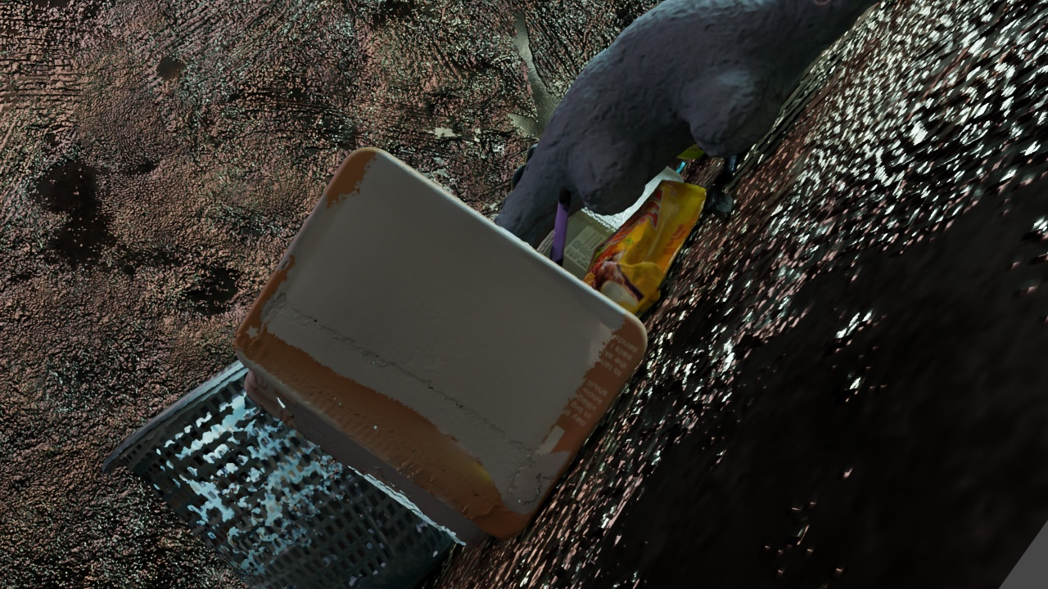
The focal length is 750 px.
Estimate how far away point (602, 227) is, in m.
0.627
